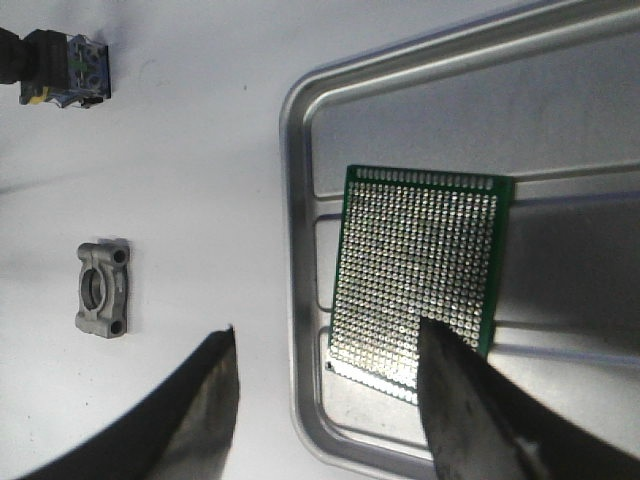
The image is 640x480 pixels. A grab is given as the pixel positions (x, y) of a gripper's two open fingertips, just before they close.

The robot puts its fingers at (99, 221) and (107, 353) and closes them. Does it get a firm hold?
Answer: Yes

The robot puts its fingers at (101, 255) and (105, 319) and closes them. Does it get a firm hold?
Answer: No

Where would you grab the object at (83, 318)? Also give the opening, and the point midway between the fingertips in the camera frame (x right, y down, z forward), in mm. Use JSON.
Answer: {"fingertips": [[76, 281], [141, 298]], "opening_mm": 76, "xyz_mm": [-134, 37, 305]}

